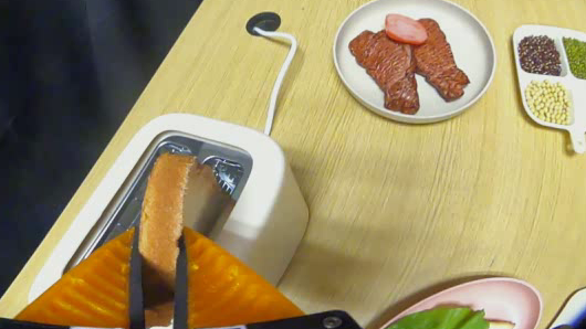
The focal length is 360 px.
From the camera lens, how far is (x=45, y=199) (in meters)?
0.779

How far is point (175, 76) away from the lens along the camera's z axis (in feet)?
1.731

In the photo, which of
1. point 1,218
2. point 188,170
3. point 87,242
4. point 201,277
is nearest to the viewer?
point 201,277

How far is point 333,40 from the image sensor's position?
0.477 meters

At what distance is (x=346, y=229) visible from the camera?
37.3 centimetres

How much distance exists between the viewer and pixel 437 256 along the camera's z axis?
33.6 cm

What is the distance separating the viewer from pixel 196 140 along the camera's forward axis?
0.812ft

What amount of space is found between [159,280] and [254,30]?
1.595ft

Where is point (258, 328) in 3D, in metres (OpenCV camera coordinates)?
(-0.004, 0.048, 0.084)

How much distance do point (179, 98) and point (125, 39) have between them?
1.490 ft

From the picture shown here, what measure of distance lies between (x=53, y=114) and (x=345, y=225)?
28.73 inches

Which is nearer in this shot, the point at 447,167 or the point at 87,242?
the point at 87,242

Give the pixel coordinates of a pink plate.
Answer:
(510,301)

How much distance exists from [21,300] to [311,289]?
390 millimetres

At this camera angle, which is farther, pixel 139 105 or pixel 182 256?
pixel 139 105

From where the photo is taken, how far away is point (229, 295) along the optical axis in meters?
0.106

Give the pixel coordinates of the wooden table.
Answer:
(416, 193)

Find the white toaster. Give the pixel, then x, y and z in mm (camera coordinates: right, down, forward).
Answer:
(267, 204), at (-14, 27, 215)

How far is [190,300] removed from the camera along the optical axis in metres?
0.100

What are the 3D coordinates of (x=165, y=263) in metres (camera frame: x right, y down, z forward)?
(-0.044, 0.045, 0.128)
